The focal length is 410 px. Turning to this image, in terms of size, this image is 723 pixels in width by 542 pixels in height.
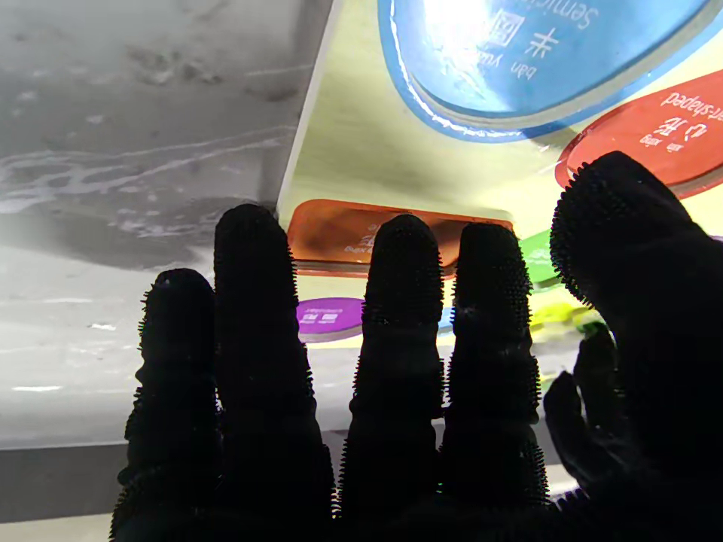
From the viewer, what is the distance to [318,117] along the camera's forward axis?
79mm

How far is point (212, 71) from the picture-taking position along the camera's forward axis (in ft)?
0.22

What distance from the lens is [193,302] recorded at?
0.11 metres

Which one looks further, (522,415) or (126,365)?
(126,365)

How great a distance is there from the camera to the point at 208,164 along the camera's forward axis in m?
0.09

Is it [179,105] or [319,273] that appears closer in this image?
[179,105]

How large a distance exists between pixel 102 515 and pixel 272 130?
0.44m

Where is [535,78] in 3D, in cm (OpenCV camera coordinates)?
(3.2, -3.6, 7.5)

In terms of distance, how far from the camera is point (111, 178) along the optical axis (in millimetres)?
87

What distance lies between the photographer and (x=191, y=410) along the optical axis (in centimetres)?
10.0

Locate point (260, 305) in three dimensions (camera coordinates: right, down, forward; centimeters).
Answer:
(-2.2, 0.8, 9.2)

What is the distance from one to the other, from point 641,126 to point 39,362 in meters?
0.23

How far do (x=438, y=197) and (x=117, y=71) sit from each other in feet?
0.23

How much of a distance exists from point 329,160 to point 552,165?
0.177ft

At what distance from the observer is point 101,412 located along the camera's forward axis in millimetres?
280

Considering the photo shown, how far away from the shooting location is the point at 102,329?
6.13 inches

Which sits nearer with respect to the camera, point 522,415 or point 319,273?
point 522,415

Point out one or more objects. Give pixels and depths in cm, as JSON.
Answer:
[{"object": "red heart", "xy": [686, 112], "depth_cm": 8.7}, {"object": "blue semicircle", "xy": [543, 53], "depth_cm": 7.1}, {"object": "board", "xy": [368, 135], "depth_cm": 8.4}]
